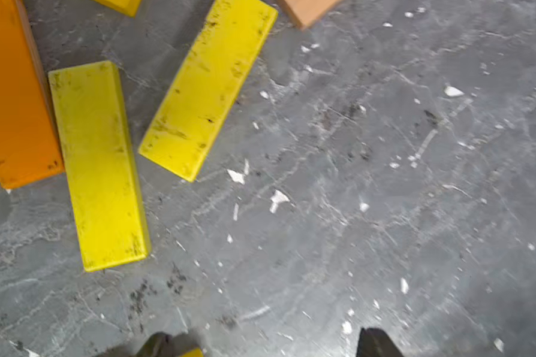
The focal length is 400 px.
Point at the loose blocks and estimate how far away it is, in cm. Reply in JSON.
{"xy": [97, 163], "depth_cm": 18.8}
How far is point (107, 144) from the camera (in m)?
0.19
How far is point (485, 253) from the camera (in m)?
0.22
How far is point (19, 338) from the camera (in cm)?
19.5
